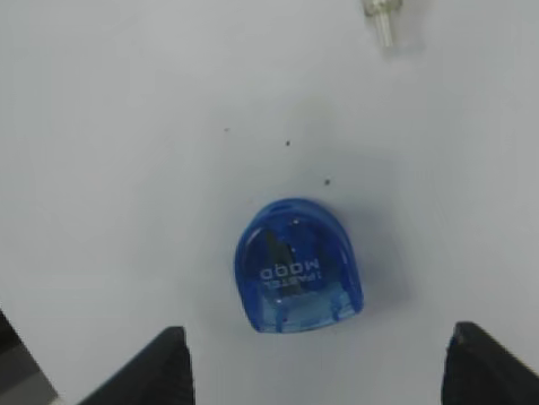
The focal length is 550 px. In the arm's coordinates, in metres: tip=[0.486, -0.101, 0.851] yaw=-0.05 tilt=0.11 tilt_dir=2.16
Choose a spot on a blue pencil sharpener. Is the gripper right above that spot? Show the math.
Blue pencil sharpener: pixel (297, 266)
Where the gripper would land: (323, 259)
Gap right in the image ≈ -0.008 m
Gap up in the image ≈ -0.002 m
Image right, in the arm's axes = (cos(yaw), sin(yaw)) = (cos(-0.05), sin(-0.05)) = (0.999, -0.050)
Image up, in the arm's axes = (-sin(yaw), cos(yaw)) = (0.050, 0.999)
Move = gap right × image right + gap up × image up = -0.008 × (0.999, -0.050) + (-0.002) × (0.050, 0.999) = (-0.008, -0.002) m
Target = tip + move = (0.486, -0.101) + (-0.008, -0.002) = (0.478, -0.103) m
Distance to move = √((-0.008)² + (-0.002)²) = 0.008 m
Lined up (within 0.02 m)? 0.008 < 0.02, so yes
